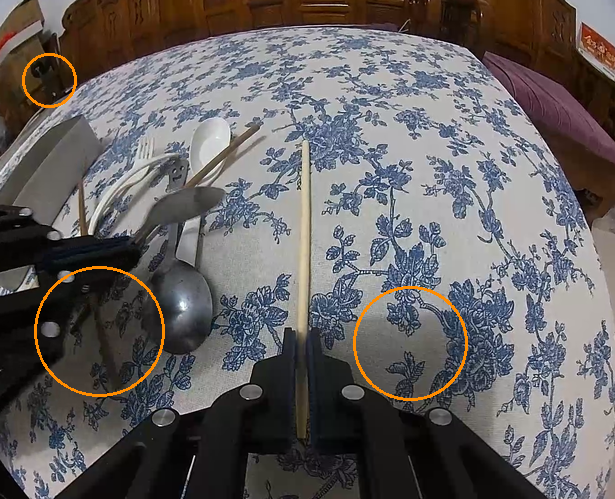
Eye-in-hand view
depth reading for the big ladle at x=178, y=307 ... 5 inches
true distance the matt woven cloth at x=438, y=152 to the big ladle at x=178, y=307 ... 8 inches
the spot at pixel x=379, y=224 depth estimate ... 6 inches
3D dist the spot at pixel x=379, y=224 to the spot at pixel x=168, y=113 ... 11 inches
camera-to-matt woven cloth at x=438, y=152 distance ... 8 inches
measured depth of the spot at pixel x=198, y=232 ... 6 inches
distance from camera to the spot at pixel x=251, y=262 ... 6 inches
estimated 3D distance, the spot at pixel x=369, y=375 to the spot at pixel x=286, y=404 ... 2 inches
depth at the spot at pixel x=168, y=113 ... 11 inches
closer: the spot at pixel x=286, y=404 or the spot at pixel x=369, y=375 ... The spot at pixel x=286, y=404
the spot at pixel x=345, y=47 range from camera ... 14 inches
